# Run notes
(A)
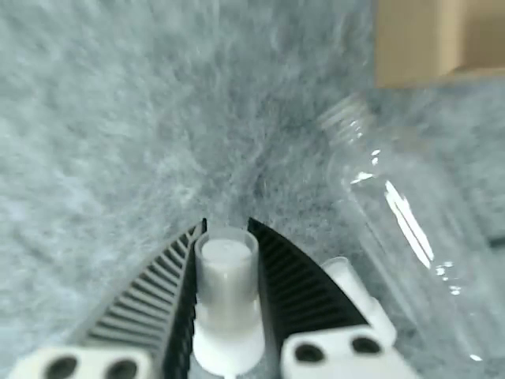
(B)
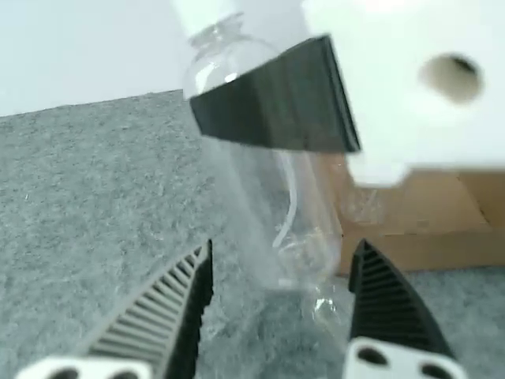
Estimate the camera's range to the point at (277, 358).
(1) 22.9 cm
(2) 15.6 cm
(1)
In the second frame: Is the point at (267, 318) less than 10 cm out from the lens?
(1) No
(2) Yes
(1)
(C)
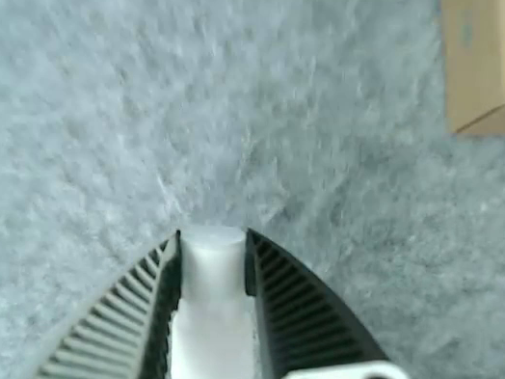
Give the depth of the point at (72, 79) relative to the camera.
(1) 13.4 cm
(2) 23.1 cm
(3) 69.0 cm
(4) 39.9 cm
(2)
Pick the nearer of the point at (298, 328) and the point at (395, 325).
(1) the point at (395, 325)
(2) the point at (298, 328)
(2)
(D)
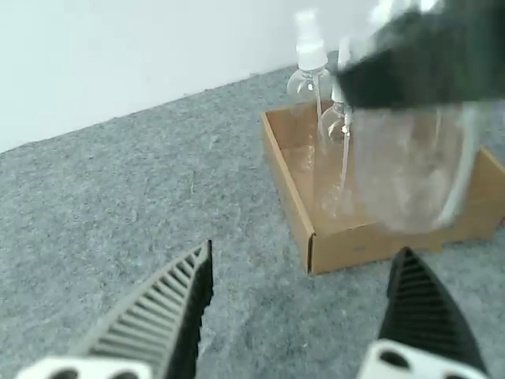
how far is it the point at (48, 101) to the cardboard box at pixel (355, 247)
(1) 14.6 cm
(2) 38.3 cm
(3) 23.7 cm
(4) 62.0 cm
(2)
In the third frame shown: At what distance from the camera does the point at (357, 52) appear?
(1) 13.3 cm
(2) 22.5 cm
(2)
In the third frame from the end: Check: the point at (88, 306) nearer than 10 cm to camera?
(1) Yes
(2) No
(2)
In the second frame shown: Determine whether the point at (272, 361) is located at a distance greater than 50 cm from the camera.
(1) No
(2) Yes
(1)
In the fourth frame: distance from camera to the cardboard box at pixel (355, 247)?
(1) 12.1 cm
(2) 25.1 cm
(2)
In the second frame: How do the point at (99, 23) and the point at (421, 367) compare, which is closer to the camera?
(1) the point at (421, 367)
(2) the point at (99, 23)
(1)
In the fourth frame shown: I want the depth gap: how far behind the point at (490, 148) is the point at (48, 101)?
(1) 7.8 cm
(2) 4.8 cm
(1)
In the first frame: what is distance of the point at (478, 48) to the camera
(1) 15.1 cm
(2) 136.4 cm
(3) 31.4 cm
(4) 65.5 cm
(1)
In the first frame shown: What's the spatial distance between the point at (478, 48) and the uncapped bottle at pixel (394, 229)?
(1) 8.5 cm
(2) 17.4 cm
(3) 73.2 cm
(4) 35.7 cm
(1)
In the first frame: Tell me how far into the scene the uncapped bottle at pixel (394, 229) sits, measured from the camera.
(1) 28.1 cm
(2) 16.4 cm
(2)
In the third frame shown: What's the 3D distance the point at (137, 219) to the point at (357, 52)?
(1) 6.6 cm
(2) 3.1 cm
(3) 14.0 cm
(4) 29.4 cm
(3)
